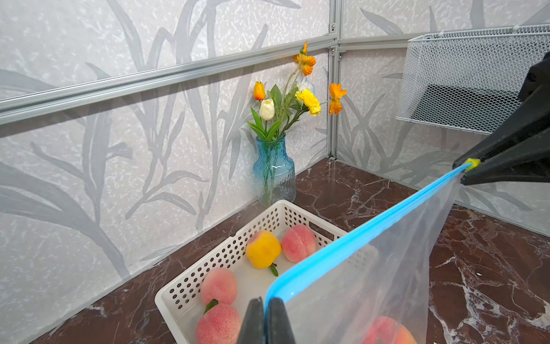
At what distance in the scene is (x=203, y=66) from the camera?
0.510 meters

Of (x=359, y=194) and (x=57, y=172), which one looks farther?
(x=359, y=194)

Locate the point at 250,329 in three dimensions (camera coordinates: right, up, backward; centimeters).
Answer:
(-0.8, -4.9, -7.4)

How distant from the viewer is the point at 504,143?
0.192m

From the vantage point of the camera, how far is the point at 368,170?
0.903m

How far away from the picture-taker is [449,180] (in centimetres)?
17.7

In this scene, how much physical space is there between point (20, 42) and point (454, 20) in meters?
0.879

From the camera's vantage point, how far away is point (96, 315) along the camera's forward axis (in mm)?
454

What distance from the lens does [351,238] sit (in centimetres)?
10.4

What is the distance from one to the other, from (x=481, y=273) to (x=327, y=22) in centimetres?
76.3

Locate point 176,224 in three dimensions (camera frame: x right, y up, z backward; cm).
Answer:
(-26.9, -13.3, -60.8)

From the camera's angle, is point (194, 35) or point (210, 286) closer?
point (210, 286)

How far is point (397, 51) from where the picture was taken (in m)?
0.695

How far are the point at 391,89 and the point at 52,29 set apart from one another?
823mm

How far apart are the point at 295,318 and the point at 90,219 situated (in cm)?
55.2

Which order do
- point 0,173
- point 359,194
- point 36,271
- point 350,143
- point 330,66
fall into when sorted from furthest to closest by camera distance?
1. point 350,143
2. point 330,66
3. point 359,194
4. point 36,271
5. point 0,173

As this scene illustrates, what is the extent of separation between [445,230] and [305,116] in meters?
0.525

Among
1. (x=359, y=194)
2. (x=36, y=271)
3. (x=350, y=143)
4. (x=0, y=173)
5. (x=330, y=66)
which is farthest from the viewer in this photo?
(x=350, y=143)

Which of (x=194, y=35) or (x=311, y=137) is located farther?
(x=311, y=137)

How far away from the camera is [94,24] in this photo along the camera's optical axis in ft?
1.308

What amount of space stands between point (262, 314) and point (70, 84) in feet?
1.692

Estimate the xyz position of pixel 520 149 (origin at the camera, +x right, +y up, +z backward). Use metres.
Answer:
(0.186, 0.016, -0.181)

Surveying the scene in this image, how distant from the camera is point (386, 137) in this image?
809mm
